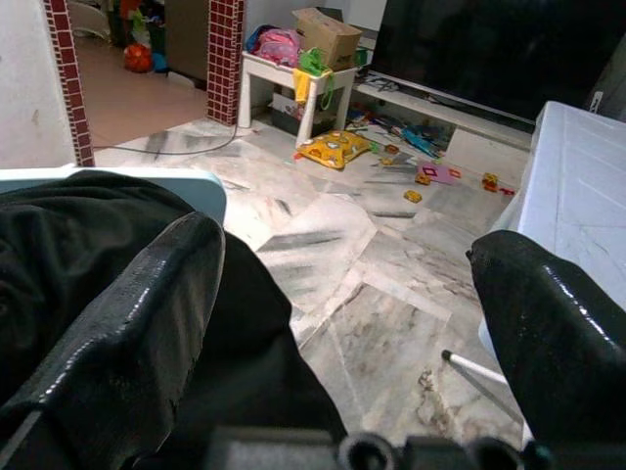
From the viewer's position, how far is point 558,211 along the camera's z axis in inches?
15.16

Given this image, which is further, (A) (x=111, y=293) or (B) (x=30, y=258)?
(B) (x=30, y=258)

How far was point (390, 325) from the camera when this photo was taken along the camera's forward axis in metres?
1.231

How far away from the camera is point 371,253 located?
1507mm

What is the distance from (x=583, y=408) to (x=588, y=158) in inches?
23.89

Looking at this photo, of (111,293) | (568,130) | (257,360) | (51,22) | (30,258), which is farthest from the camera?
(51,22)

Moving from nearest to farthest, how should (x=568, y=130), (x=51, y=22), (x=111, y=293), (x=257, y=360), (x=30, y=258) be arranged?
(x=111, y=293), (x=30, y=258), (x=257, y=360), (x=568, y=130), (x=51, y=22)

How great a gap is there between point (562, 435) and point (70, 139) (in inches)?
64.38

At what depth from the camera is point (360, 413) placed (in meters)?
0.978

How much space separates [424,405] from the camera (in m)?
1.022

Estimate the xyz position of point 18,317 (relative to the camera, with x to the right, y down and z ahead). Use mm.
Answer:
(-184, 53, 253)

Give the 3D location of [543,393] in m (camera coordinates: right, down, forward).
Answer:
(0.042, 0.029, 0.072)

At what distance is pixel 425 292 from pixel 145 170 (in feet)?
3.652

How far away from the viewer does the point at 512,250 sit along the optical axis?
0.284ft

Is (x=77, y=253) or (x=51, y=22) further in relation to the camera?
(x=51, y=22)

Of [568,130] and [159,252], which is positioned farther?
[568,130]

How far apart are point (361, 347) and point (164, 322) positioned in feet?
3.728

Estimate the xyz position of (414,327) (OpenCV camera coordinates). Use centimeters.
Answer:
(32.2, 29.3, 123.9)

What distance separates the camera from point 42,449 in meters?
0.057

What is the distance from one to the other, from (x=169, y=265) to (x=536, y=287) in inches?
2.69

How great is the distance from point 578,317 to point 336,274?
4.331ft

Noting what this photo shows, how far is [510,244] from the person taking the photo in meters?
0.090

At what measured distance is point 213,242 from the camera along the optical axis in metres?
0.092
